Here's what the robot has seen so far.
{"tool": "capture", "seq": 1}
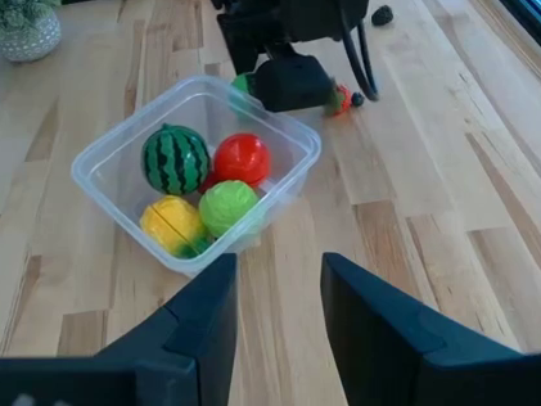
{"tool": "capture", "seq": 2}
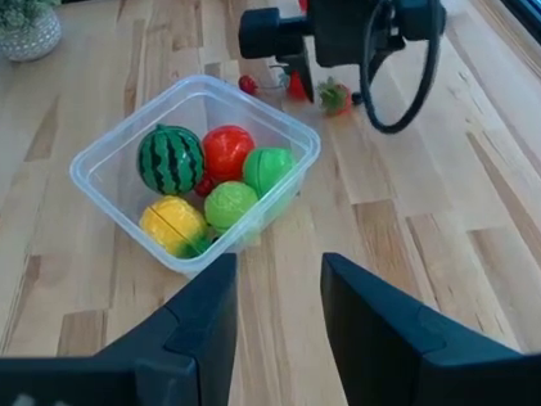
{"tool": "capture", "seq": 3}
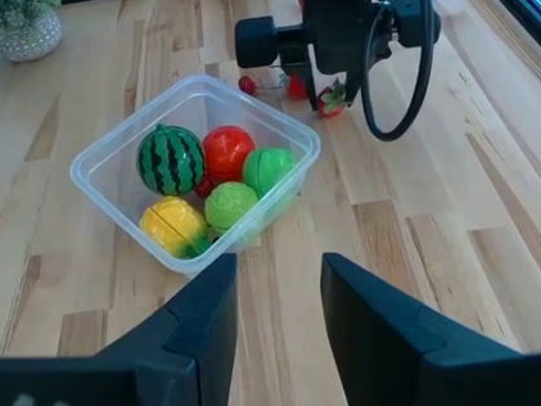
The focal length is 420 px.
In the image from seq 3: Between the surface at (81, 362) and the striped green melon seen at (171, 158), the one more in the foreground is the surface at (81, 362).
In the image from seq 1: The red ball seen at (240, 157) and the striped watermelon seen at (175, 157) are 5.9 cm apart.
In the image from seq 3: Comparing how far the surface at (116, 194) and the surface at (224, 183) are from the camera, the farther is the surface at (116, 194).
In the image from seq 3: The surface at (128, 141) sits 40.7 cm from the camera.
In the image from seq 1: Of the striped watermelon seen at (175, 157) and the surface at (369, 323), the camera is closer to the surface at (369, 323).
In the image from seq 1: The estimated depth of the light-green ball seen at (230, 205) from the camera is 35.2 cm.
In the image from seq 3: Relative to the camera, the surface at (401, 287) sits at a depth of 35.5 cm.
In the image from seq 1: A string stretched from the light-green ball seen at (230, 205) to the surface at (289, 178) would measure 5.4 cm.
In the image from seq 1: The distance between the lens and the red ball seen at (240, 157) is 38.7 cm.
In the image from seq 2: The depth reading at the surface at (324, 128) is 46.8 cm.
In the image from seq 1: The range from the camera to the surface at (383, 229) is 38.9 cm.
